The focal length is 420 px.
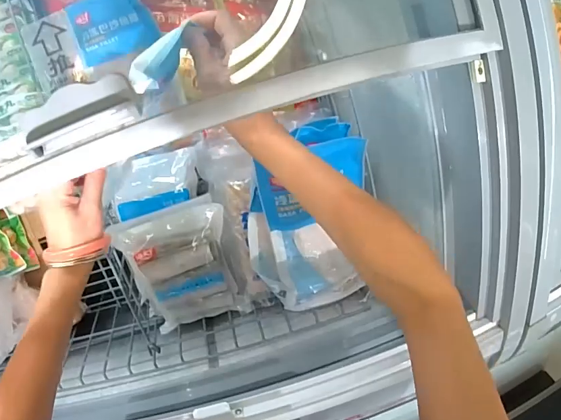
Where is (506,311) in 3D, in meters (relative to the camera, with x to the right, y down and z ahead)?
(0.273, 0.111, 0.427)

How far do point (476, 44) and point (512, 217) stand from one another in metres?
0.179

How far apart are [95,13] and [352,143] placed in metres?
0.419

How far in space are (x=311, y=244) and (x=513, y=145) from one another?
30.5 cm

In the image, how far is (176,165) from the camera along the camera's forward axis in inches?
25.61

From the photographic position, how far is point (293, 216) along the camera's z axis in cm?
51.0

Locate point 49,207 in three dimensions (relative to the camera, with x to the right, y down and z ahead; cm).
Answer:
(-20.5, -0.4, 33.1)

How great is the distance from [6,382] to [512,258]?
51.8 centimetres

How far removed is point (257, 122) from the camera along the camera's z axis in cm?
35.4

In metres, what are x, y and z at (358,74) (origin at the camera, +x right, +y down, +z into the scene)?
(0.059, -0.097, 0.286)

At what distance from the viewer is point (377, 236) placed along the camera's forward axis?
13.08 inches

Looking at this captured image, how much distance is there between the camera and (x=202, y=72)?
34.0 cm

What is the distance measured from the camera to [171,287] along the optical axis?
0.649 meters

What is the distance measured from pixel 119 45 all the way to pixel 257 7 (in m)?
0.218

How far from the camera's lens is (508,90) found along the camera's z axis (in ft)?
1.086

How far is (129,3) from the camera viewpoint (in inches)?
21.00

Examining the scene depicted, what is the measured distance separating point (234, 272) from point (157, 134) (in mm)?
421

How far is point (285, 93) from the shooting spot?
10.92 inches
